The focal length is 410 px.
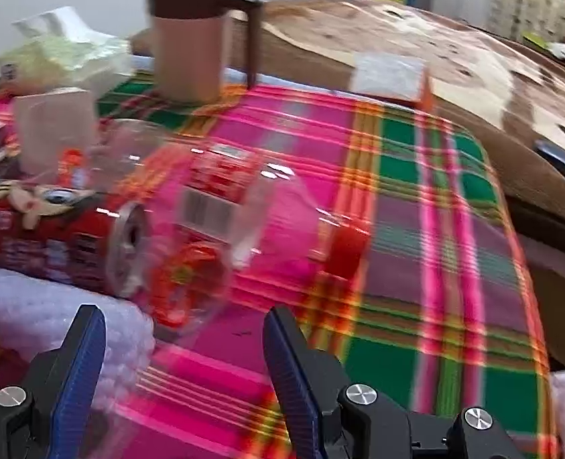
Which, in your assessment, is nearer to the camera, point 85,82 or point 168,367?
point 168,367

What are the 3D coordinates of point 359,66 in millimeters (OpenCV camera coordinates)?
(104, -198, 483)

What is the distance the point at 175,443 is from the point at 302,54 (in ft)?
2.30

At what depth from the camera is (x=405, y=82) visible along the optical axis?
44.9cm

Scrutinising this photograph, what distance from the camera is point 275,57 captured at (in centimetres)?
66.6

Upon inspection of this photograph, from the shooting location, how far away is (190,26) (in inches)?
12.96

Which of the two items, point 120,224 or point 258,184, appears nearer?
point 120,224

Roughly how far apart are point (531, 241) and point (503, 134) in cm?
18.5

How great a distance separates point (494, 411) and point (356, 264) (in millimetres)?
103

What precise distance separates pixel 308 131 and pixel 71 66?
0.23 meters

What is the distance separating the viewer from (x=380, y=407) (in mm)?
78

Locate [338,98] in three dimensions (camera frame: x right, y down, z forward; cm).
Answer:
(6.2, -13.3, 41.4)

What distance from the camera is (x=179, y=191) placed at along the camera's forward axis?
19.1cm

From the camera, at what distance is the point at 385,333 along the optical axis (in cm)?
19.9

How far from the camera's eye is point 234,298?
0.20 metres

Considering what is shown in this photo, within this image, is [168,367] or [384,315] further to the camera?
[384,315]

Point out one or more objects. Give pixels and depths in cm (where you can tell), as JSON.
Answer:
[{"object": "clear plastic bottle", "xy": [242, 206]}, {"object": "brown-lidded jug", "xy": [189, 38], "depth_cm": 33.8}]

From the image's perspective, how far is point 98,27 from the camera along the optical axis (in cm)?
126.5
